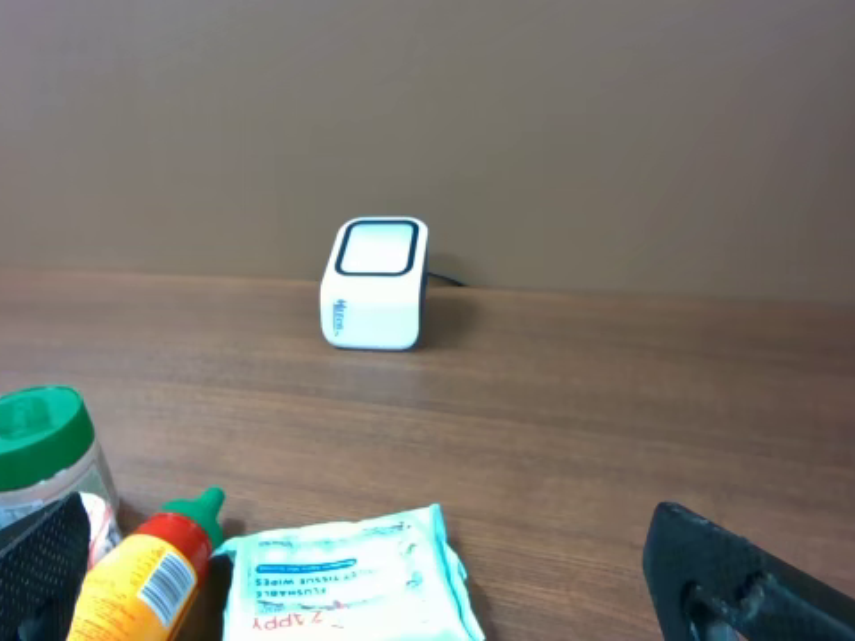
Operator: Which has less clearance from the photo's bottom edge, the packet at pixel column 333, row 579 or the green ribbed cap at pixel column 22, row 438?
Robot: the packet
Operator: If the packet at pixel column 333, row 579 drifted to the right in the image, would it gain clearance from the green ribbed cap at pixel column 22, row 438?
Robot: yes
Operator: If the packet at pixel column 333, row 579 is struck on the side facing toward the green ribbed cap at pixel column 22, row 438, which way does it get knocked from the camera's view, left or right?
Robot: right
